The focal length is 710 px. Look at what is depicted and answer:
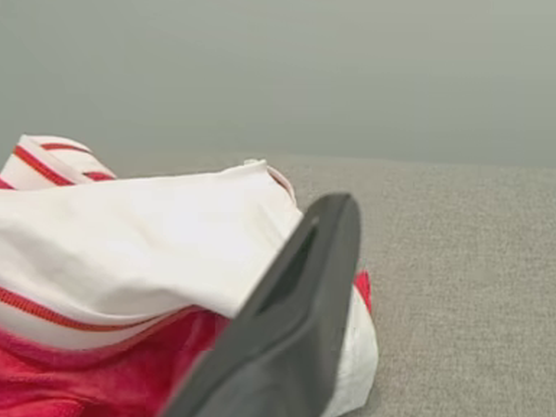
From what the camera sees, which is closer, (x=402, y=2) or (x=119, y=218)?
(x=119, y=218)

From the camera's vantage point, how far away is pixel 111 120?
0.806m

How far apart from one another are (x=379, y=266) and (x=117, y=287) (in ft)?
0.489

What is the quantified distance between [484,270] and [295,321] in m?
0.270

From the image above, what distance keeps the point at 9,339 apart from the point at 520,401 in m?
0.166

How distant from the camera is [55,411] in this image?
241 millimetres

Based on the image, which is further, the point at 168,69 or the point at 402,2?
the point at 168,69

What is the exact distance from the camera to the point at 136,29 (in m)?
0.746

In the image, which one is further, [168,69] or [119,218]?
[168,69]

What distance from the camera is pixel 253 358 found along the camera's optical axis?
8.1 centimetres

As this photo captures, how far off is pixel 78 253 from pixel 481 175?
0.896 ft

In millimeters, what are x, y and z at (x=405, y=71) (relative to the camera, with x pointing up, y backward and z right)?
(132, -698, 120)

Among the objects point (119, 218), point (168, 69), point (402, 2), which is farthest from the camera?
point (168, 69)

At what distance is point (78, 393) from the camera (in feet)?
0.810

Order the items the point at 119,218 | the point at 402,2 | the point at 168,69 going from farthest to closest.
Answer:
1. the point at 168,69
2. the point at 402,2
3. the point at 119,218

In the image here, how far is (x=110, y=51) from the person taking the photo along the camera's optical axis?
2.511 feet

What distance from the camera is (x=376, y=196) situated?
1.383ft

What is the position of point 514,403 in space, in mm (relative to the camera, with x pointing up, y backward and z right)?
(-74, -261, 86)

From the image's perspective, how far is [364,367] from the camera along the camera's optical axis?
25.6 cm

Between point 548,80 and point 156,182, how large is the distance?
0.500 m

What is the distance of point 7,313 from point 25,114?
0.629m

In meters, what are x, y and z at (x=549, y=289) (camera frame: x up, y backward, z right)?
(-0.040, -0.316, 0.122)

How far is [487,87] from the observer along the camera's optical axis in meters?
0.682
